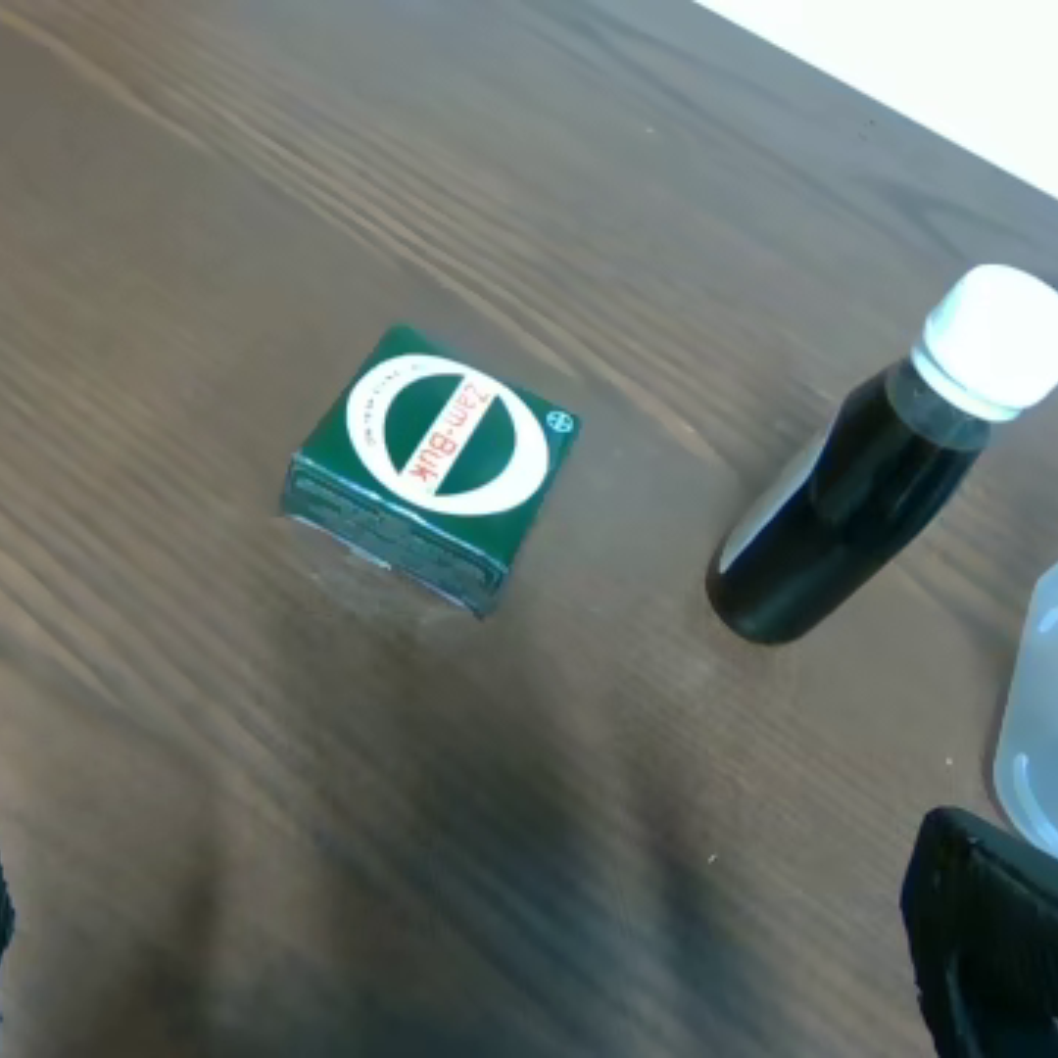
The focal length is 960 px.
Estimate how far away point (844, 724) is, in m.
0.268
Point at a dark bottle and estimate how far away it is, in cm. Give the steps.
Location: (859, 489)
Opposite edges: (732, 627), (1049, 287)
Size in pixels = √((1049 − 732)² + (627 − 287)²) = 465 px
Actual size ≈ 11.6 cm
Depth = focal length × actual size ÷ size in pixels = 960 × 11.6 ÷ 465 = 23.9 cm
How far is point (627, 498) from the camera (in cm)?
29.8
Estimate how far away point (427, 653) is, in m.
0.246
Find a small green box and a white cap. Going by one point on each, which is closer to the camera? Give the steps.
Small green box: pixel (430, 456), depth ≈ 25.1 cm
White cap: pixel (1003, 342), depth ≈ 20.2 cm
Depths: 20.2 < 25.1
Closer: white cap
